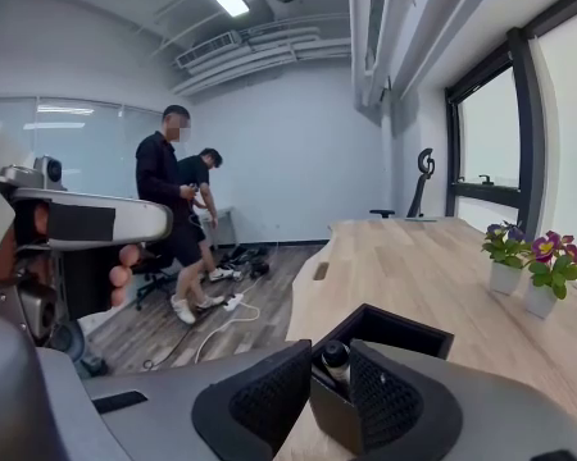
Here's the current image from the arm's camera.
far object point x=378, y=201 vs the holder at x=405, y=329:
Point x=378, y=201
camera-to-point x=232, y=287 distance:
2.09 m
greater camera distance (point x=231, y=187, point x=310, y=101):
Point x=231, y=187
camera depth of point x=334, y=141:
2.56 m
